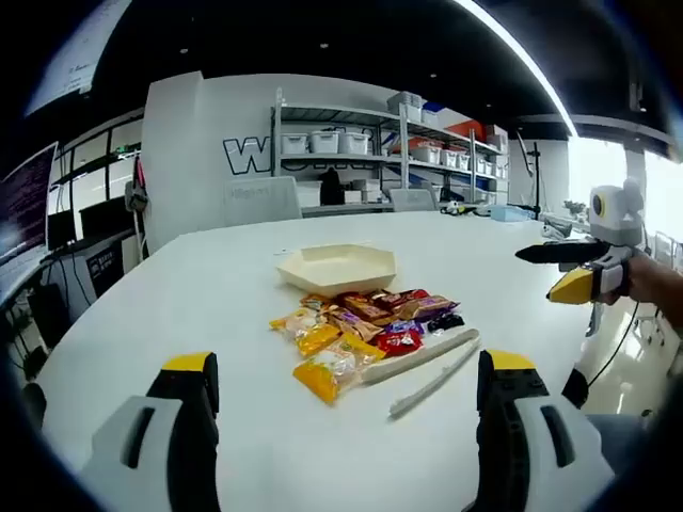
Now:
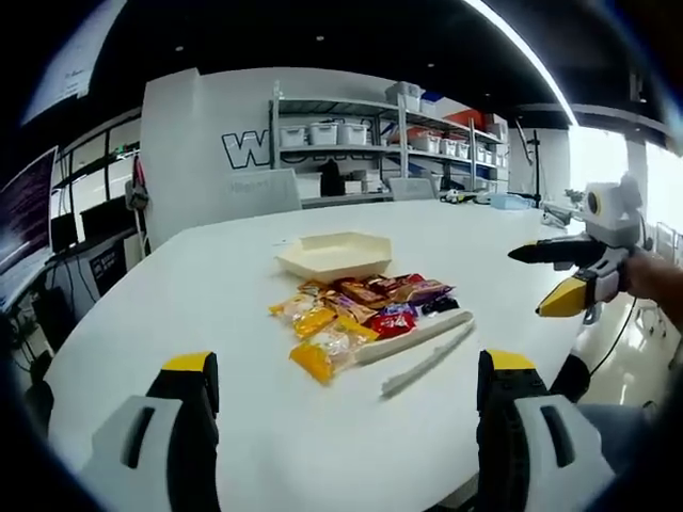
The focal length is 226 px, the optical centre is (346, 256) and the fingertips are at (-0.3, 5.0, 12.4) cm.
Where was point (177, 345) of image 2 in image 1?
[175, 348]
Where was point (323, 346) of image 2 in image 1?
[329, 365]
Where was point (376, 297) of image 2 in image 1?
[380, 312]
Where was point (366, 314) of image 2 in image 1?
[371, 331]
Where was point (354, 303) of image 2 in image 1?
[359, 319]
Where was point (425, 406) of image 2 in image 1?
[432, 427]
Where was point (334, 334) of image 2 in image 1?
[340, 353]
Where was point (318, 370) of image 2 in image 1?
[324, 391]
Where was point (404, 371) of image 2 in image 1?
[412, 393]
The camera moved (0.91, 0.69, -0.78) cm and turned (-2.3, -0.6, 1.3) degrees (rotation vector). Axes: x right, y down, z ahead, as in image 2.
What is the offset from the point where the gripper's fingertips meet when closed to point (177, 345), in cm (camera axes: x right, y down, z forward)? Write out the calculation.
In image 1: (175, 348)
Lens distortion: too large to triangulate
Depth by eye ≈ 19.6 cm
Right of the camera ≈ -19.8 cm
Down from the camera ≈ 10.4 cm
From the fingertips = (right, down, depth) − fingertips = (-19.8, 10.4, 19.6) − (-0.3, 5.0, 12.4) = (-19.5, 5.4, 7.2) cm
Would the fingertips close on that exact spot? no
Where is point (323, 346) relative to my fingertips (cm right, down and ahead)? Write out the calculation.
In image 1: (329, 365)
Lens distortion: small
With the camera's turn undone = (329, 365) rotated by (2.3, 0.6, -1.3) degrees = (334, 354)
Disparity in x = 334 − 323 = 11 px
Pixels from centre = 334 − 346 = -12 px
Depth = (focal length × move right − pixels from centre × move ahead) ÷ disparity = (226 × 0.91 − (-12) × (-0.78)) ÷ 11 = (205.66 − 9.36) ÷ 11 = 196.3 ÷ 11 = 17.8 cm
Right of the camera ≈ -1.9 cm
Down from the camera ≈ 7.5 cm
From the fingertips = (right, down, depth) − fingertips = (-1.9, 7.5, 17.8) − (-0.3, 5.0, 12.4) = (-1.6, 2.5, 5.4) cm
Would the fingertips close on that exact spot? no
